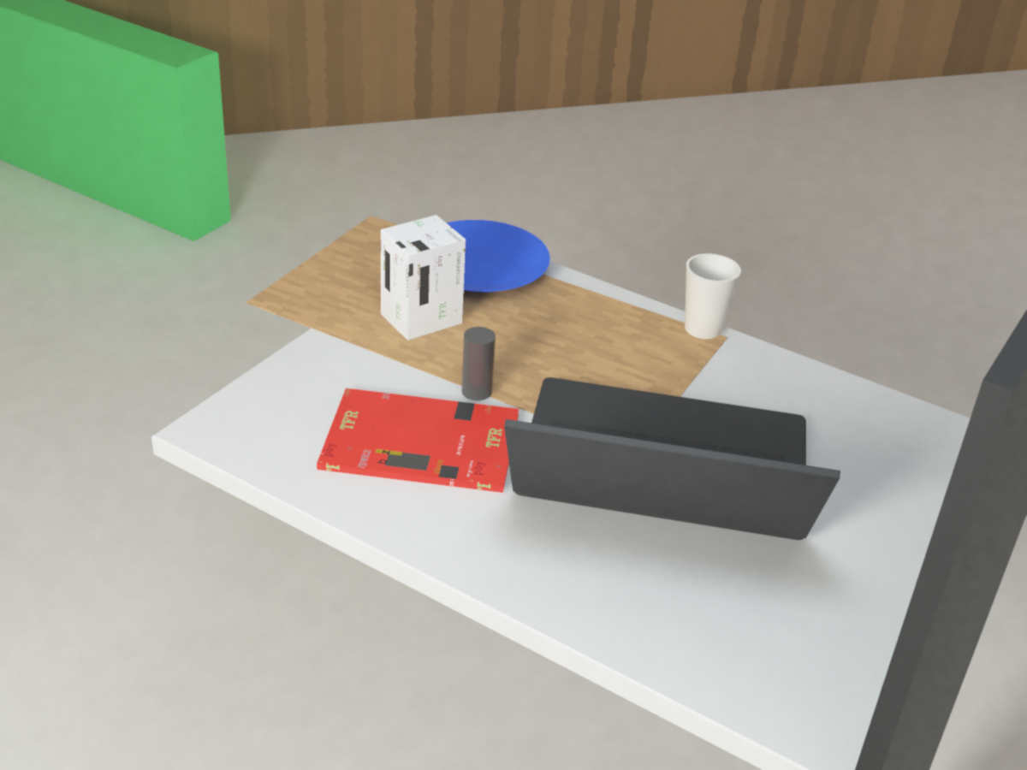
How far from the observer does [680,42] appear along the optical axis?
13.944 ft

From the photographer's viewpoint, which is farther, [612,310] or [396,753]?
[396,753]

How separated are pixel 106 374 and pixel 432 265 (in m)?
1.589

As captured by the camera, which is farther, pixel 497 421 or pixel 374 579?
pixel 374 579

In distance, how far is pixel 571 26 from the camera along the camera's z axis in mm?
4099

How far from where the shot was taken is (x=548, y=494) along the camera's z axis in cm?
139.5

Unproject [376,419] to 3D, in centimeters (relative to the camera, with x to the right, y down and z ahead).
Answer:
(-15.4, 3.9, 149.0)

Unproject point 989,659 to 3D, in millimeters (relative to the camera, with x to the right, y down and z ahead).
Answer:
(868, 500, 2408)

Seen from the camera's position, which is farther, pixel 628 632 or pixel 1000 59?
pixel 1000 59

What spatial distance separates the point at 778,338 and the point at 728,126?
1.213 meters

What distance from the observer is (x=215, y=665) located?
7.518 ft

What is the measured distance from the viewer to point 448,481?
1.416 meters

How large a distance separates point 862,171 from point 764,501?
2932mm

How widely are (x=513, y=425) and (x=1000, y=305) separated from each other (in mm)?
2537

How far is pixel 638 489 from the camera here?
1327mm

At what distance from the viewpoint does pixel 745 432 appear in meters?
1.505

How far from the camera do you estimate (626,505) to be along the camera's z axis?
1379 millimetres
